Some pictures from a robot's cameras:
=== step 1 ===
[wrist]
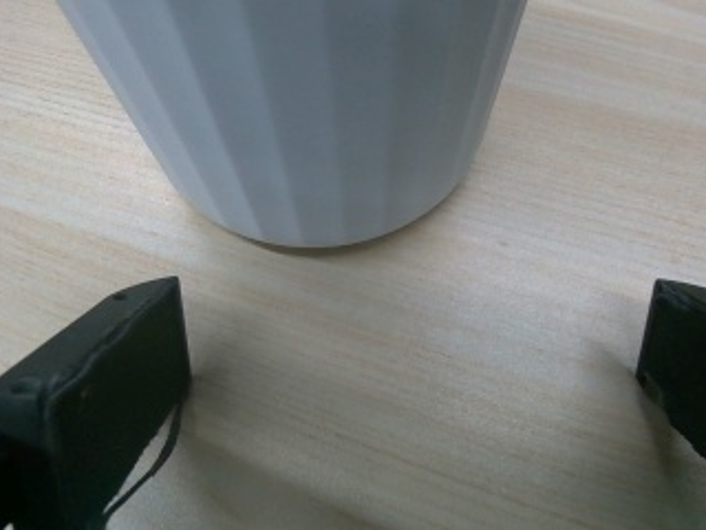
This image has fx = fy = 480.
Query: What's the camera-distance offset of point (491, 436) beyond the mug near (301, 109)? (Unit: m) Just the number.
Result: 0.022
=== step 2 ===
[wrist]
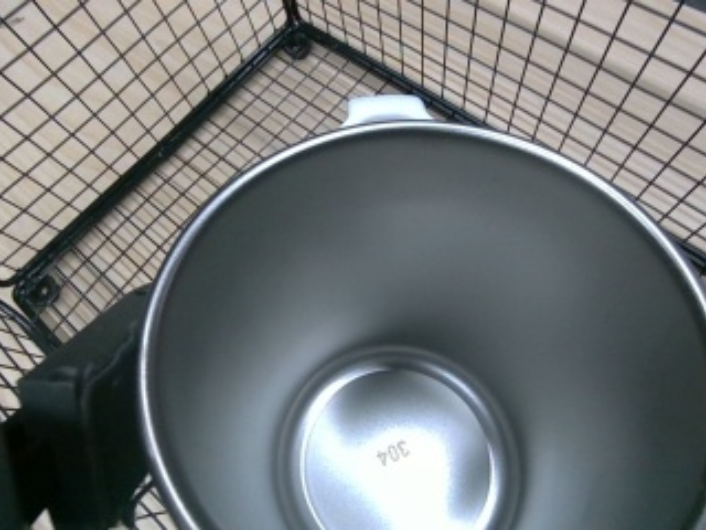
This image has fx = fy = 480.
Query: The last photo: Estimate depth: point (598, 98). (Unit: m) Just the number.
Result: 0.219
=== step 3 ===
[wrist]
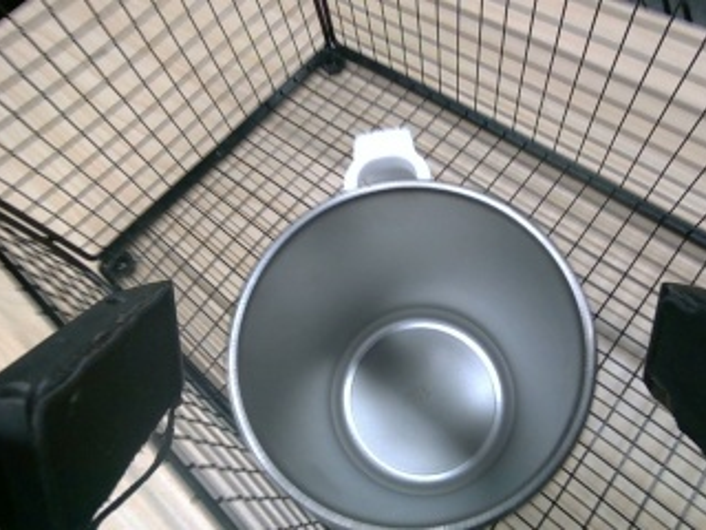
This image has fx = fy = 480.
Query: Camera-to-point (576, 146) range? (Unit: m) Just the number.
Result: 0.249
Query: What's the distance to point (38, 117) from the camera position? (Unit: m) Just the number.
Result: 0.343
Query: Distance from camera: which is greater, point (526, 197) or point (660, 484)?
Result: point (526, 197)
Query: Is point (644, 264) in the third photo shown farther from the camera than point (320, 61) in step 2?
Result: No.
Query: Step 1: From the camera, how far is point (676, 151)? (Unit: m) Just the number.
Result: 0.122
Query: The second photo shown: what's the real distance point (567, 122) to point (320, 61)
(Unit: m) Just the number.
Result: 0.131
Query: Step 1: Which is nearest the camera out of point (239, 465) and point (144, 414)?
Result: point (144, 414)
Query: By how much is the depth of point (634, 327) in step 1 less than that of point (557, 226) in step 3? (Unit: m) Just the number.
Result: 0.132
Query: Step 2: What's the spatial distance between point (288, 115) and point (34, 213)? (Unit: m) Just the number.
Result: 0.135
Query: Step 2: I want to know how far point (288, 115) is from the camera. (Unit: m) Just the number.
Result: 0.247
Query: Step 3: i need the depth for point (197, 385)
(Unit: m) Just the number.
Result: 0.234
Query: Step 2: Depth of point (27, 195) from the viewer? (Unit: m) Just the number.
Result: 0.248
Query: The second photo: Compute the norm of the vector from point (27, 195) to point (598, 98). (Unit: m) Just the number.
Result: 0.285
